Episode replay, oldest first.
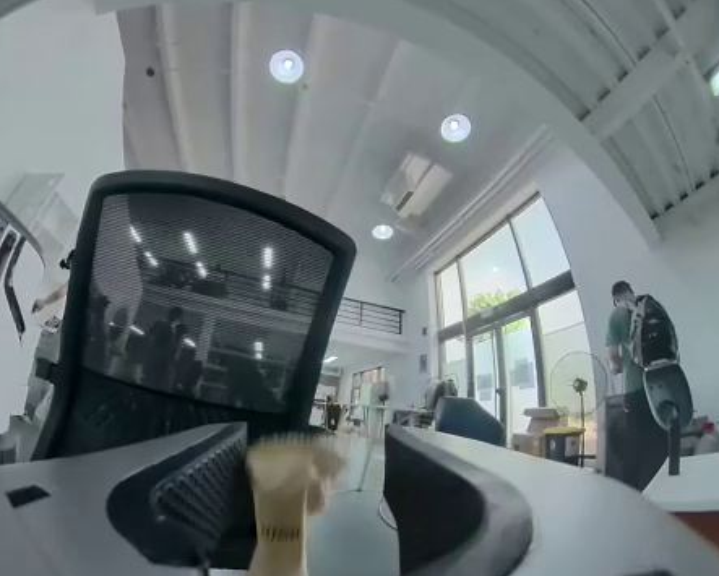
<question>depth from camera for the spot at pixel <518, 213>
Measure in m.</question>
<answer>It's 4.7 m away.</answer>
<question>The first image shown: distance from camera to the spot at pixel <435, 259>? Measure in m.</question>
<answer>6.7 m, roughly.</answer>
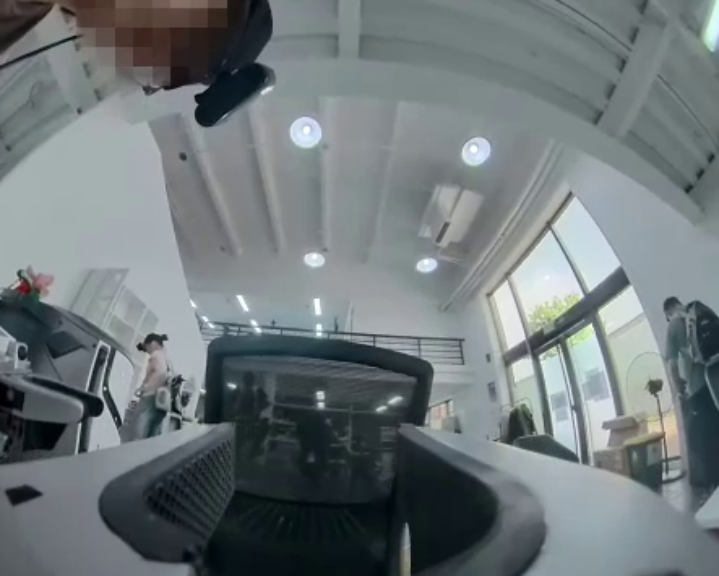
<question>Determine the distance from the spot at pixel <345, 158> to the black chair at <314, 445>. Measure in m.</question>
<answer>About 5.7 m apart.</answer>
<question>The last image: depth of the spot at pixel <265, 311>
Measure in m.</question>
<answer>Looks like 6.9 m.</answer>
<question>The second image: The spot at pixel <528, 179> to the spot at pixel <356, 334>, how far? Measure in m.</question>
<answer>Around 5.3 m, point to point.</answer>
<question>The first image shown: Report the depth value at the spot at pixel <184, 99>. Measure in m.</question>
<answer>Around 4.0 m.</answer>
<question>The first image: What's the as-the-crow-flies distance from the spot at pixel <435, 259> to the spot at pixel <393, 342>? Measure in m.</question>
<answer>Just about 2.6 m.</answer>
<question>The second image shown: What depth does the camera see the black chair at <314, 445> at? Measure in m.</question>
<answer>About 0.4 m.</answer>
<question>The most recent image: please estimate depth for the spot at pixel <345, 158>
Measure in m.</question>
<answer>Around 5.1 m.</answer>
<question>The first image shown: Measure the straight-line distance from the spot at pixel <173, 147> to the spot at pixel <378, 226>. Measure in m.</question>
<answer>5.8 m</answer>
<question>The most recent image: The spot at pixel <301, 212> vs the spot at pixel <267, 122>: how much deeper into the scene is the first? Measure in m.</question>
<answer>2.0 m farther.</answer>
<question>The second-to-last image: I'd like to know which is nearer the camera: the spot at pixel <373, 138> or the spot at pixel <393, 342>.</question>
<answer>The spot at pixel <373, 138>, by the look of it.</answer>
